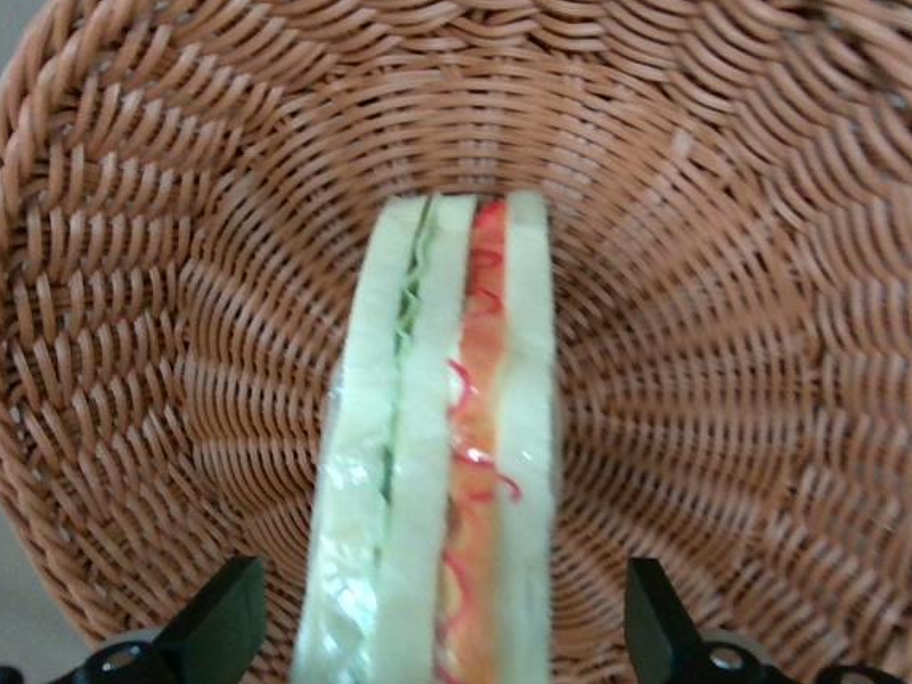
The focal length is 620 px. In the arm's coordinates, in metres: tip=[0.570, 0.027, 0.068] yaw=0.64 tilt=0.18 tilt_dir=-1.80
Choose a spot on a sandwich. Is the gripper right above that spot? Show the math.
Sandwich: at (444, 506)
Going straight down, the gripper lands at: (481, 476)
Error right in the picture ≈ 0.005 m (measured in the arm's xy plane; from this camera angle, the point appears left of the landing spot)
Error up in the picture ≈ 0.034 m (measured in the arm's xy plane; from this camera angle, the point appears below the landing spot)
Picture right, in the arm's axes = (cos(yaw), sin(yaw)) = (cos(0.64), sin(0.64)) = (0.802, 0.597)
Picture up, in the arm's axes = (-sin(yaw), cos(yaw)) = (-0.597, 0.802)
Move = error right × picture right + error up × picture up = 0.005 × (0.802, 0.597) + 0.034 × (-0.597, 0.802) = (-0.016, 0.030) m
Target = tip + move = (0.570, 0.027) + (-0.016, 0.030) = (0.554, 0.057) m
Distance to move = √((-0.016)² + 0.030²) = 0.034 m
Lined up (within 0.02 m)? 0.034 ≥ 0.02, so no
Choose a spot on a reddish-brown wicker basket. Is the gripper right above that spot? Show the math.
Reddish-brown wicker basket: at (778, 298)
Going straight down, the gripper lands at: (481, 476)
Error right in the picture ≈ 0.094 m
Error up in the picture ≈ 0.064 m
Picture right, in the arm's axes = (cos(yaw), sin(yaw)) = (cos(0.64), sin(0.64)) = (0.802, 0.597)
Picture up, in the arm's axes = (-sin(yaw), cos(yaw)) = (-0.597, 0.802)
Move = error right × picture right + error up × picture up = 0.094 × (0.802, 0.597) + 0.064 × (-0.597, 0.802) = (0.037, 0.107) m
Target = tip + move = (0.570, 0.027) + (0.037, 0.107) = (0.607, 0.134) m
Distance to move = √(0.037² + 0.107²) = 0.113 m
Lined up (within 0.02 m)? 0.113 ≥ 0.02, so no
